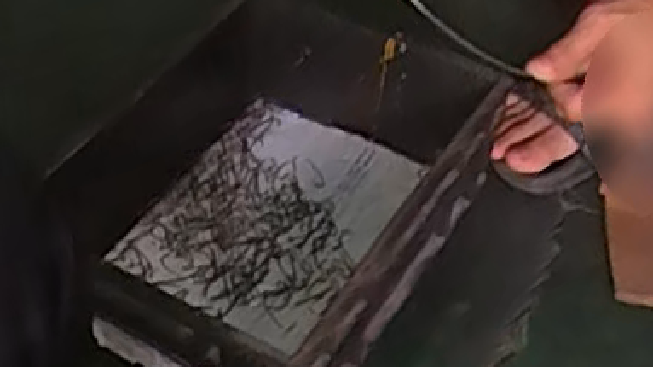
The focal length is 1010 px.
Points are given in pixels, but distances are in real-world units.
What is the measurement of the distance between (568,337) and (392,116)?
0.775 feet

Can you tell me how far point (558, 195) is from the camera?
2.891 ft

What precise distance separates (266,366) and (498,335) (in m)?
0.237

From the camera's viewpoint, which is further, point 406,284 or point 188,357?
point 406,284

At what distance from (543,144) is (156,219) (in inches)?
13.38

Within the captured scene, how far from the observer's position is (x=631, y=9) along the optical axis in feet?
2.107

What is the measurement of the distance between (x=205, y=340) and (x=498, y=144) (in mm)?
374

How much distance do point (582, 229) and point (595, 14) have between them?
28.4cm

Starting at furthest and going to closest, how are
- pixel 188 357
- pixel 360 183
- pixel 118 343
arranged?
pixel 360 183 > pixel 118 343 > pixel 188 357

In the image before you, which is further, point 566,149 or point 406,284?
point 566,149

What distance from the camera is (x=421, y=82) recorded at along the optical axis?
86.2 centimetres

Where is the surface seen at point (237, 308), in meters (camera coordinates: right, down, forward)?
(-0.068, 0.095, 0.767)

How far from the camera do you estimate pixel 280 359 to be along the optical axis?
0.604 metres

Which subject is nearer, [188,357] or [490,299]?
[188,357]

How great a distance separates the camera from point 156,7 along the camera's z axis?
4.302 ft

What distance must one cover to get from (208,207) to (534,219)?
0.274 meters

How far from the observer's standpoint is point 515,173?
879mm

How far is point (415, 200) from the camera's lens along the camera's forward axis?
0.692 metres

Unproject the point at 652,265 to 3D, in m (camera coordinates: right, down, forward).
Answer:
(0.264, 0.067, 0.834)

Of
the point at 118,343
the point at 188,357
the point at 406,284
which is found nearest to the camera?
the point at 188,357

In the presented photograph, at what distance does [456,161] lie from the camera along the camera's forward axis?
742mm

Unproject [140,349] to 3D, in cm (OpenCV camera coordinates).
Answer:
(-12.9, 11.4, 69.0)

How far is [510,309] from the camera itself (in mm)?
796
